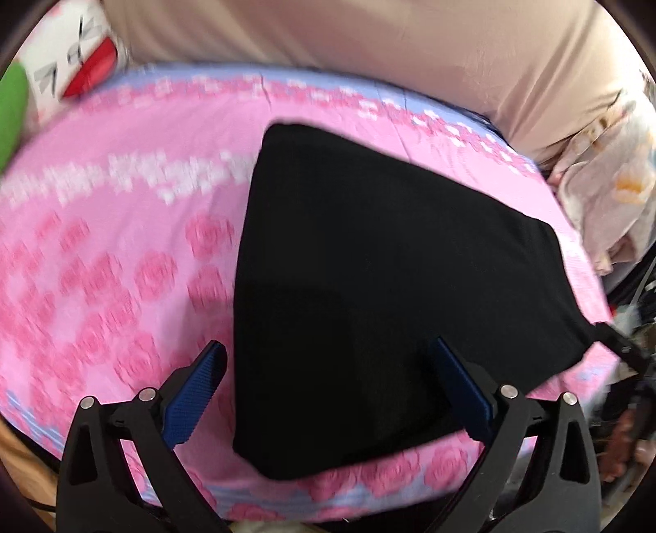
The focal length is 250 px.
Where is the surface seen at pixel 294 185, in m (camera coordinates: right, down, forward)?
(-0.022, -0.056, 0.162)

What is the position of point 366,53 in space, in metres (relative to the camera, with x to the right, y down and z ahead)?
(0.078, -0.423, 0.358)

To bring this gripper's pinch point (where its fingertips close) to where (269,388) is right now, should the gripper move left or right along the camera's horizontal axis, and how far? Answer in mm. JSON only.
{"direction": "left", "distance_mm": 25}

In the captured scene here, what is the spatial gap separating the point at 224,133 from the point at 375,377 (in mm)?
288

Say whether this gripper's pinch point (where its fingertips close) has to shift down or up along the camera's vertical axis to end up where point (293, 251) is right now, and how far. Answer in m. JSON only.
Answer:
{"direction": "up", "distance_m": 0.044}

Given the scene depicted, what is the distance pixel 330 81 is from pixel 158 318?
0.53 metres

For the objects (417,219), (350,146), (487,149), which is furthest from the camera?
(487,149)

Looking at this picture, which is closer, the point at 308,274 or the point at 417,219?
the point at 308,274

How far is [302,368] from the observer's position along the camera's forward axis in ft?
0.35

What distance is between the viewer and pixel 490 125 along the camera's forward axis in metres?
0.52

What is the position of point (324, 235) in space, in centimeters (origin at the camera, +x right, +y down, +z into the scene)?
(-0.1, -1.9, 14.5)

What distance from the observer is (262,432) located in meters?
0.09

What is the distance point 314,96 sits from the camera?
0.37 m

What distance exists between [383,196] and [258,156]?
0.328 ft

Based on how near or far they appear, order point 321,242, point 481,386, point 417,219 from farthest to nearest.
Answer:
point 417,219, point 321,242, point 481,386

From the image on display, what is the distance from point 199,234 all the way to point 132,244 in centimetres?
5.8

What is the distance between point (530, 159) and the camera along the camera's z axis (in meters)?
0.53

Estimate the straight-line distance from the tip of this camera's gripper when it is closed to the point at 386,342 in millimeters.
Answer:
32

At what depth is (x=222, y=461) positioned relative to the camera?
0.312 ft

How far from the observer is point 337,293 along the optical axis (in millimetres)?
129

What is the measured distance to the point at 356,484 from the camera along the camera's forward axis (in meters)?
0.10

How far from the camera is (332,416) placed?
0.10 m

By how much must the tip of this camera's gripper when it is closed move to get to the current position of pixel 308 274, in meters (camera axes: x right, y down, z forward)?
(-0.010, -0.032, 0.001)

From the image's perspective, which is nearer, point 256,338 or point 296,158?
point 256,338

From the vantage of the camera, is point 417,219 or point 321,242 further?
point 417,219

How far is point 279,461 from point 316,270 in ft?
0.32

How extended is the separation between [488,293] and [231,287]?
171mm
